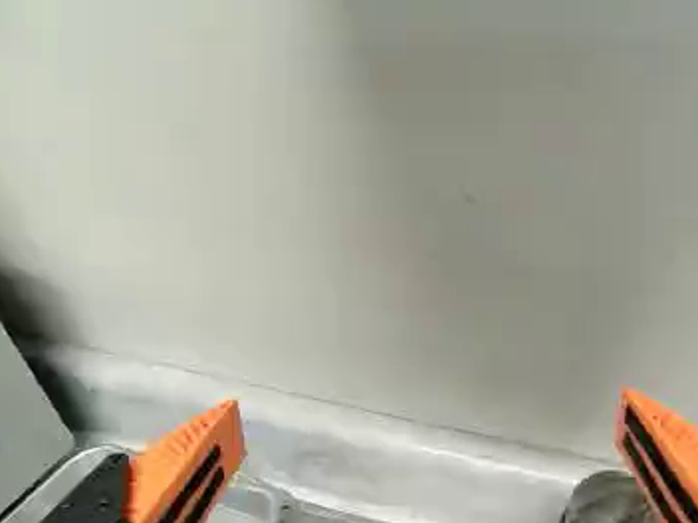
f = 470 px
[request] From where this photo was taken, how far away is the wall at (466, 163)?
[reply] 10.7 inches.
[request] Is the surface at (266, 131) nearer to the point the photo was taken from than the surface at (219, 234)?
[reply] Yep.
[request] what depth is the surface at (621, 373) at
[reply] 11.4 inches.
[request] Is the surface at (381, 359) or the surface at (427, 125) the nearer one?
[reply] The surface at (427, 125).
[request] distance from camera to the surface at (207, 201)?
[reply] 14.5 inches.
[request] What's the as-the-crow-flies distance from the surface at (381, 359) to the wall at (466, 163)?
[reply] 6.9 inches.
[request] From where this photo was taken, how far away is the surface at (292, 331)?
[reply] 15.7 inches.
